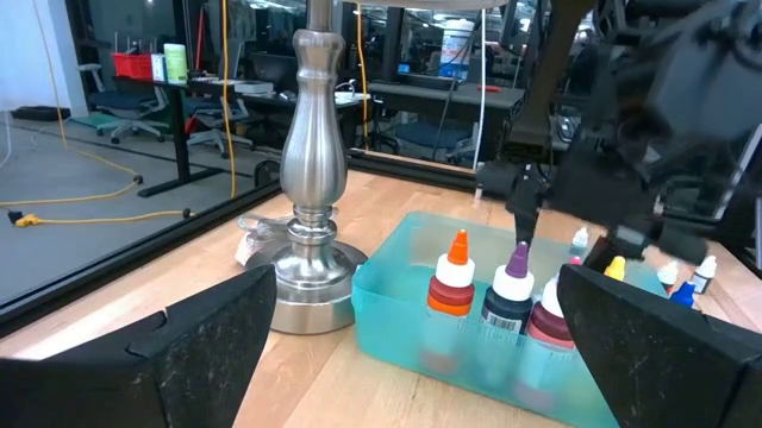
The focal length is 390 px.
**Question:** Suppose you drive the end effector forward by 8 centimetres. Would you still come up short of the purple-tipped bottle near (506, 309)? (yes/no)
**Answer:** yes

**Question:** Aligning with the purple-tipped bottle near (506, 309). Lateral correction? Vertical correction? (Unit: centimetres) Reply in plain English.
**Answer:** Move 7.9 centimetres right and 10.4 centimetres down.

